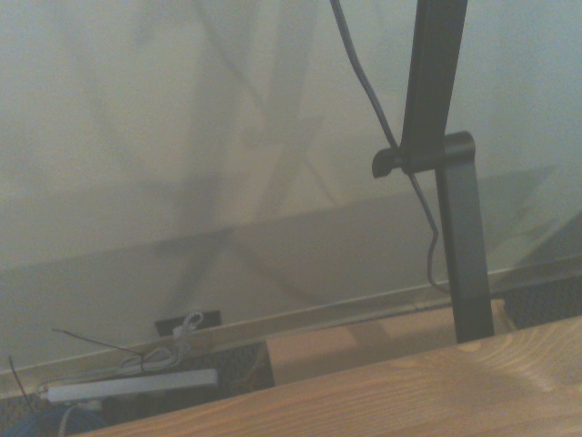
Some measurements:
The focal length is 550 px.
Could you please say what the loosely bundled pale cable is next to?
The pale cable is next to the long white strip near the base of the wall.
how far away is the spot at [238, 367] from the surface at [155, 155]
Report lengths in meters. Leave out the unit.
0.507
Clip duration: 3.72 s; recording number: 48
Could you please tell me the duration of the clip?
The clip lasts 3.72 s.
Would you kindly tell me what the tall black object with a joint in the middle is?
It looks like a jointed black arm or stand.
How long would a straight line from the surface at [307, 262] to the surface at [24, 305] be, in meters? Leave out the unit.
0.443
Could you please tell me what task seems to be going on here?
No clear task is under way; the camera is just looking over a wooden edge toward a wall with cables near its base.
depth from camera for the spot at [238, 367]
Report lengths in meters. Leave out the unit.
1.021
